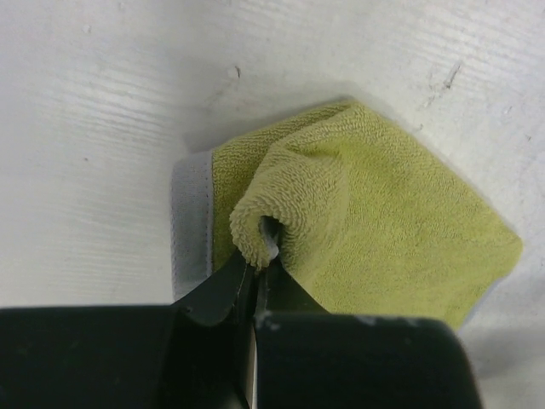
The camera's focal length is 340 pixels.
Please determine how far apart the spot at (277, 165) and the spot at (389, 255) are. Use m.
The distance is about 0.11 metres.
farther from camera: the spot at (421, 14) than the spot at (389, 255)? Reply YES or NO.
NO
Which is farther out, the spot at (340, 187) or the spot at (525, 362)?
The spot at (525, 362) is the farther one.
Measured from the camera, is the spot at (88, 273) farther than the spot at (352, 56)? Reply YES or NO.
YES
need distance the spot at (340, 187) to the spot at (421, 14)
Use m.
The distance is about 0.08 metres.
distance from camera to the spot at (277, 165)? Use m.
The camera is 0.13 metres from the spot at (277, 165).
How far off is the spot at (352, 56) from the spot at (88, 273)? Use m.
Best guess: 0.17 metres.
